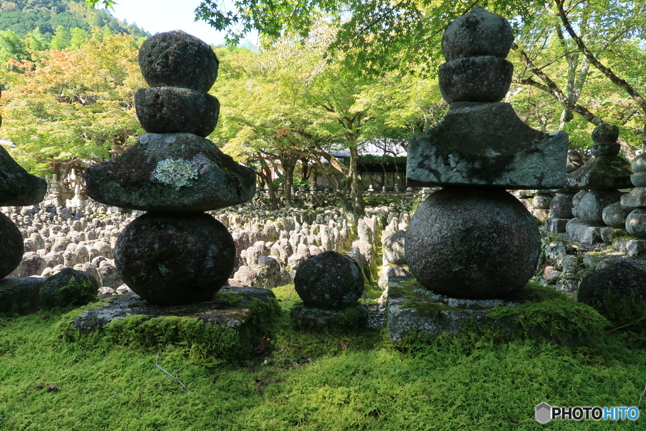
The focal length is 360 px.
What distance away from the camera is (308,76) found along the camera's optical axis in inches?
512

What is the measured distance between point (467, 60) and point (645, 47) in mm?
9793

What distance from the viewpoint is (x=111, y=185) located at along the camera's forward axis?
3223mm

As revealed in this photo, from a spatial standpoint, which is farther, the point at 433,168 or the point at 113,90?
the point at 113,90

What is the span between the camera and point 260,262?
643 centimetres

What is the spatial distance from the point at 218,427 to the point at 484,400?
181 cm

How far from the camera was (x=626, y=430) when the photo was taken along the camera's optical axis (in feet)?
7.02

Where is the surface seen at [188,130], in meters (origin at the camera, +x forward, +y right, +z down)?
(3.64, -1.37, -0.86)

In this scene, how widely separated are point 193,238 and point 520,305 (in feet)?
9.93

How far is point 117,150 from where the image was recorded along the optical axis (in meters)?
21.9

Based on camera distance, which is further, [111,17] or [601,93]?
[111,17]

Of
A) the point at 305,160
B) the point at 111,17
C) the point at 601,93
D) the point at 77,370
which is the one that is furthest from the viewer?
the point at 111,17

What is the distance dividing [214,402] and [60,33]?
48.4m

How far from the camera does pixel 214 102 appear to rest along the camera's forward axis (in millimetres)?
3803

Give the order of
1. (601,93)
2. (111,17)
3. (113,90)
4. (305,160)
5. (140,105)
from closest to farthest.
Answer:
1. (140,105)
2. (601,93)
3. (113,90)
4. (305,160)
5. (111,17)

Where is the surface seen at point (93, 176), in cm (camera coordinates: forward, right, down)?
(323, -207, -35)

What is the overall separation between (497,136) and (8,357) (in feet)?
15.9

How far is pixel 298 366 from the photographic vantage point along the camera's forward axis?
334cm

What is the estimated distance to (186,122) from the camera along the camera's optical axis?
11.8 ft

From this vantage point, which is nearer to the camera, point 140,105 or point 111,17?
point 140,105

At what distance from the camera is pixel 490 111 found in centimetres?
330

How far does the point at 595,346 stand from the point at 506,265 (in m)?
0.92

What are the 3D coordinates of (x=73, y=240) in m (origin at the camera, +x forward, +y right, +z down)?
(10.37, -7.22, 0.73)
